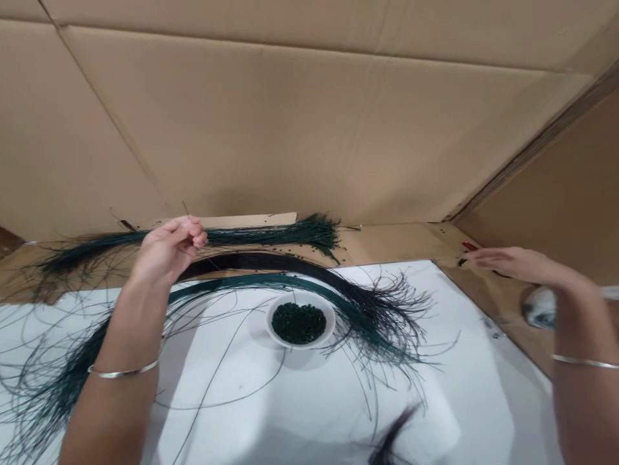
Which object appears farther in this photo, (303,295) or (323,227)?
(323,227)

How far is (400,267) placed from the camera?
525mm

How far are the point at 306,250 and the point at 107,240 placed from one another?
47.5 centimetres

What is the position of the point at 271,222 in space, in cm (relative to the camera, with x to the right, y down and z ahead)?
(-11.7, -4.2, 62.0)

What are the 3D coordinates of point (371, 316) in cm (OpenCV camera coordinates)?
(12.1, 21.6, 40.5)

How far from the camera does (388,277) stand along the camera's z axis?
49.2 centimetres

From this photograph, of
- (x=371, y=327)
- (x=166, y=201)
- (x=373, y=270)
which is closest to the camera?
(x=371, y=327)

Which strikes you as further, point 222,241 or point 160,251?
point 222,241

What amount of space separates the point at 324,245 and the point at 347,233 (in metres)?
0.10

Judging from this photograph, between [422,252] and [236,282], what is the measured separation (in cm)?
48.6

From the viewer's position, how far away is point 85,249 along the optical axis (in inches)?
17.71

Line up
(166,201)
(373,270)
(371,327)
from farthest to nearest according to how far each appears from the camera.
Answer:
(373,270) > (166,201) > (371,327)

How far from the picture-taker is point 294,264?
48.1 centimetres

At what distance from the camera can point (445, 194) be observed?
574 mm

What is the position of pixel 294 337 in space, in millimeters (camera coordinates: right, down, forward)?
(-25, 232, 340)

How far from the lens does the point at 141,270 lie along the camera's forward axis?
235mm

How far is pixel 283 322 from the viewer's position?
359mm

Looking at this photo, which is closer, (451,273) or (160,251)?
(160,251)

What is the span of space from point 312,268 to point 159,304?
30.1cm

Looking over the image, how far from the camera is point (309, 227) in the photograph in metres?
0.53

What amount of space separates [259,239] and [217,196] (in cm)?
16.9

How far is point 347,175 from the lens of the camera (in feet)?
1.49

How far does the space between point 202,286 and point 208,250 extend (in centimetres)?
12.1
